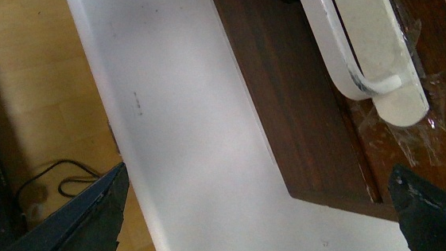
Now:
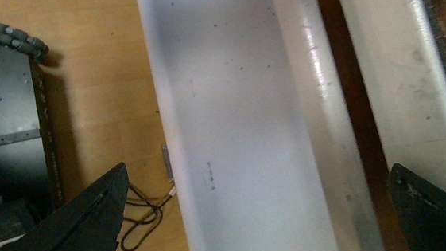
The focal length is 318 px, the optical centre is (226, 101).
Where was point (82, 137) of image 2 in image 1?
[20, 122]
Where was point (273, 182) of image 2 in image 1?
[193, 105]
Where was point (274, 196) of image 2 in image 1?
[195, 116]
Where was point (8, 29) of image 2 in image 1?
out of view
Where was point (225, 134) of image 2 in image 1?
[146, 68]
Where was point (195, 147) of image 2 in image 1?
[121, 80]
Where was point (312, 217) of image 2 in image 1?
[230, 131]
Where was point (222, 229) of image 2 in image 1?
[152, 146]
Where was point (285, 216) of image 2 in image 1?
[206, 132]
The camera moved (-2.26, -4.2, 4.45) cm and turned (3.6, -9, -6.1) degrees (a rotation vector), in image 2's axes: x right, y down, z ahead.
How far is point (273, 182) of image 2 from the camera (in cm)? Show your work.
Same point in image 1: (193, 105)
Lens distortion: small
Without the rotation = (193, 105) rotated by (-3.6, 9, 6.1) degrees = (242, 124)
Parallax in y = 124 - 182 = -58 px
Pixels from centre = 124 - 101 = 23 px
Depth = (focal length * move down - pixels from centre * move ahead) / parallax = (318 * (-4.2) - 23 * 4.45) / (-58) = (-1335.6 - 102.35) / (-58) = -1437.95 / (-58) = 24.8 cm
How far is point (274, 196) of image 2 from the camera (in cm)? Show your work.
Same point in image 1: (195, 116)
Lens distortion: small
Without the rotation = (195, 116) rotated by (-3.6, 9, 6.1) degrees = (242, 135)
Parallax in y = 135 - 196 = -61 px
Pixels from centre = 135 - 101 = 34 px
Depth = (focal length * move down - pixels from centre * move ahead) / parallax = (318 * (-4.2) - 34 * 4.45) / (-61) = (-1335.6 - 151.3) / (-61) = -1486.9 / (-61) = 24.4 cm
